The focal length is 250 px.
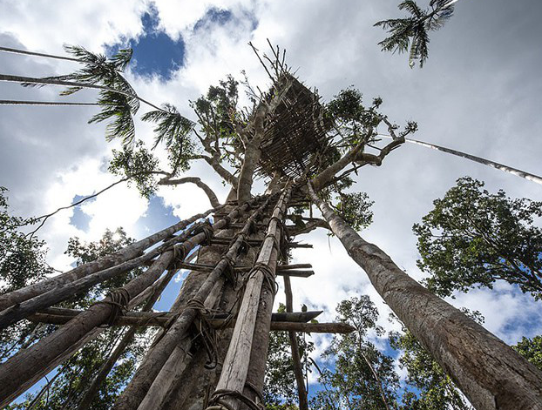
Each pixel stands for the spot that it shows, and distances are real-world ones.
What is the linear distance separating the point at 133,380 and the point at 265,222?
3.28 m

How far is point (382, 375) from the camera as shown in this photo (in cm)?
1854

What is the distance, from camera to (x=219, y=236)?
3.72m

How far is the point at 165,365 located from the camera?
56.0 inches

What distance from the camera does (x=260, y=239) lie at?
3.59m

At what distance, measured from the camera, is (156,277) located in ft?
6.75

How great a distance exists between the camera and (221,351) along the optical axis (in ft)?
6.80

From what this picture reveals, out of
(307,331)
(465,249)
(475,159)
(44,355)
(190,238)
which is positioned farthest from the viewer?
(465,249)

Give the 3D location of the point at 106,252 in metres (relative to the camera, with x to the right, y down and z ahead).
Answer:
(-7.78, 2.22, 11.92)

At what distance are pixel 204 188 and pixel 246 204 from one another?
2100mm

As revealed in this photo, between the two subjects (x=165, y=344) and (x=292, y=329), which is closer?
(x=165, y=344)

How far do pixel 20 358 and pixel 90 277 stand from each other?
0.54 metres

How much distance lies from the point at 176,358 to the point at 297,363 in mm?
2452

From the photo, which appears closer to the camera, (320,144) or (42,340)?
(42,340)

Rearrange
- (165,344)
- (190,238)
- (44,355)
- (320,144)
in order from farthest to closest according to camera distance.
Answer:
1. (320,144)
2. (190,238)
3. (165,344)
4. (44,355)

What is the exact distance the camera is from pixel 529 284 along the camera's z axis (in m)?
12.1

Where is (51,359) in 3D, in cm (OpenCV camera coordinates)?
(-101, 71, 116)

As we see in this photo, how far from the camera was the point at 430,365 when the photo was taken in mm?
13378

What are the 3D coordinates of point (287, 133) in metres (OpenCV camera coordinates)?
(0.57, -2.40, 8.39)

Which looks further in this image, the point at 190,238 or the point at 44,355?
the point at 190,238

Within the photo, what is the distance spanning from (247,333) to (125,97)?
5.29 m

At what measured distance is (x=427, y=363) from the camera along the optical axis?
44.3 ft

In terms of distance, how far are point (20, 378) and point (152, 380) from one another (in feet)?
1.82
